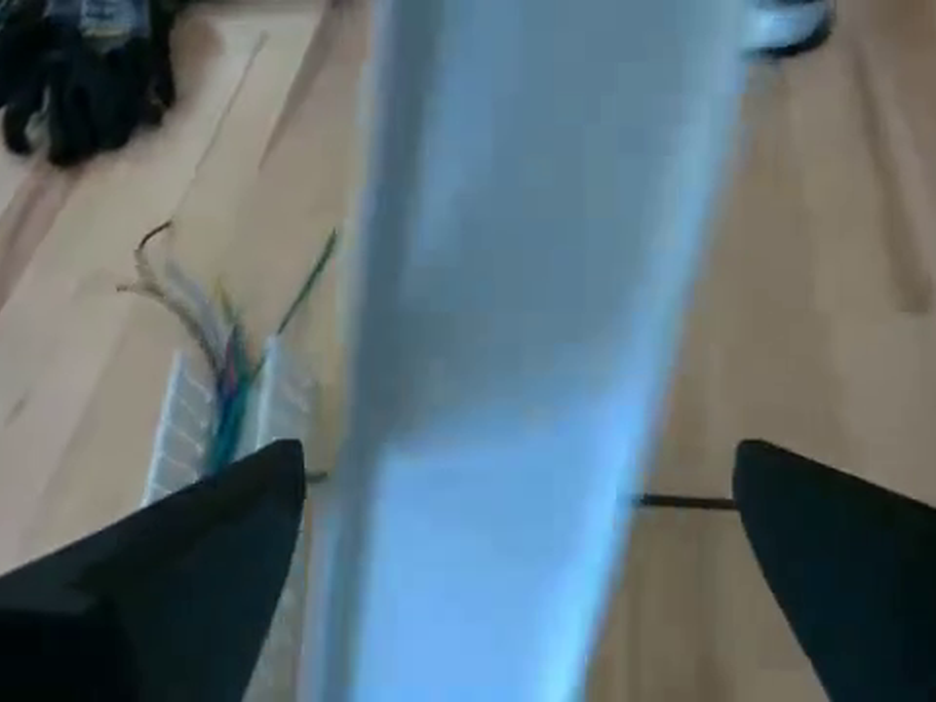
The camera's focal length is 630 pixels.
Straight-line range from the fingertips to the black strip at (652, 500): 189 mm.
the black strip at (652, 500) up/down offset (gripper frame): 99 mm down.
